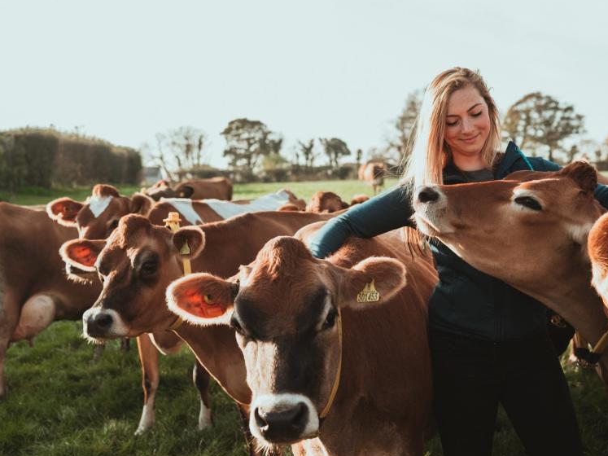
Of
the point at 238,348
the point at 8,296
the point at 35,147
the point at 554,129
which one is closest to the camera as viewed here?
the point at 238,348

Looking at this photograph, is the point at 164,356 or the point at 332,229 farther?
the point at 164,356

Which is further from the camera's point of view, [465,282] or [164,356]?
[164,356]

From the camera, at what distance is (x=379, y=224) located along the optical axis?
10.3ft

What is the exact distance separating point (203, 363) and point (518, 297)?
2210mm

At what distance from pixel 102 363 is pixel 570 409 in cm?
551

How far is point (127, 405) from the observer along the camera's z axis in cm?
578

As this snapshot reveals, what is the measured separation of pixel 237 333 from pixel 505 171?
167cm

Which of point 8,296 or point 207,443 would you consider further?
point 8,296

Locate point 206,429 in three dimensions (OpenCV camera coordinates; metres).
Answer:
(-0.82, 1.68, 4.91)

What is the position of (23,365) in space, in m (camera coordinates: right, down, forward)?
(-3.32, 1.62, 7.03)

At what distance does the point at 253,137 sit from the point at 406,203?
72.1 metres

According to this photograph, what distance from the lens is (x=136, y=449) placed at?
15.6ft

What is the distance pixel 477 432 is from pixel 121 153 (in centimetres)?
3568

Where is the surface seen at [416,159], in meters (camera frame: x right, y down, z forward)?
(0.62, -0.38, 3.22)

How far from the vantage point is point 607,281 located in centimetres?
214

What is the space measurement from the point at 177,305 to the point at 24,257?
186 inches

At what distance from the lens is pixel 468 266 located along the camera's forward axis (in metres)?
2.88

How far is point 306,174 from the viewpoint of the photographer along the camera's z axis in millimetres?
56864

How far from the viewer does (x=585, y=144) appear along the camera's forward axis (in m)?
58.9

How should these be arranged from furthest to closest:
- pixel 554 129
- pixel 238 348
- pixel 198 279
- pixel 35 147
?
1. pixel 554 129
2. pixel 35 147
3. pixel 238 348
4. pixel 198 279

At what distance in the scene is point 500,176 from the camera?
3.14 m

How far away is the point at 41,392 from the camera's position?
6.13 m
